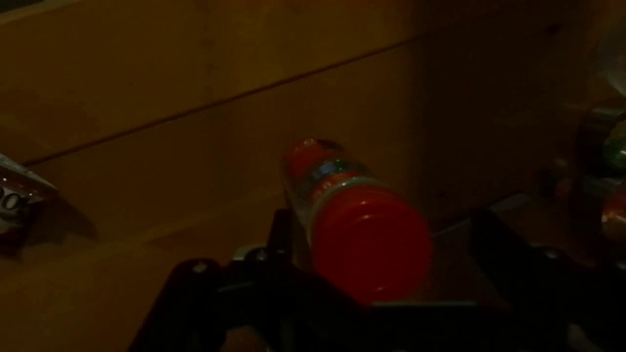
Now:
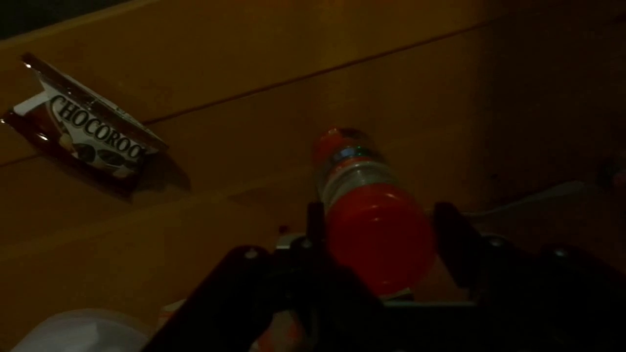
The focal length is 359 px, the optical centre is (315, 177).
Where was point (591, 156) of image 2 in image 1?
[532, 168]
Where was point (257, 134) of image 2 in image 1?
[174, 167]
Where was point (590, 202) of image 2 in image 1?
[534, 214]
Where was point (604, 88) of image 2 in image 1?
[539, 99]
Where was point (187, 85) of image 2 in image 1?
[81, 116]
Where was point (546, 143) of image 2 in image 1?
[488, 158]
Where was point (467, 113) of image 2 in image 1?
[407, 132]
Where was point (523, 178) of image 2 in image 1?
[468, 195]
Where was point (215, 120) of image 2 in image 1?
[121, 155]
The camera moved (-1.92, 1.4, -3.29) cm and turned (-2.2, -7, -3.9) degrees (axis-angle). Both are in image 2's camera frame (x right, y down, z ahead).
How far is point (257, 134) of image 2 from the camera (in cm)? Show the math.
Same point in image 1: (174, 167)
Lens distortion: small
Corrected for the turn = (174, 167) rotated by (2.2, 7, 3.9) degrees = (224, 146)
Disparity in x = 224 - 257 = -33 px
Pixels from centre = 224 - 315 = -91 px
Depth = (focal length * move right - pixels from centre * move ahead) / disparity = (359 * (-1.92) - (-91) * (-3.29)) / (-33) = (-689.28 - 299.39) / (-33) = -988.67 / (-33) = 30.0 cm
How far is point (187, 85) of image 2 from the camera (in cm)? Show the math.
Same point in image 1: (81, 116)
Lens distortion: small
Corrected for the turn = (81, 116) rotated by (2.2, 7, 3.9) degrees = (142, 93)
Disparity in x = 142 - 187 = -45 px
Pixels from centre = 142 - 315 = -173 px
Depth = (focal length * move right - pixels from centre * move ahead) / disparity = (359 * (-1.92) - (-173) * (-3.29)) / (-45) = (-689.28 - 569.17) / (-45) = -1258.45 / (-45) = 28.0 cm
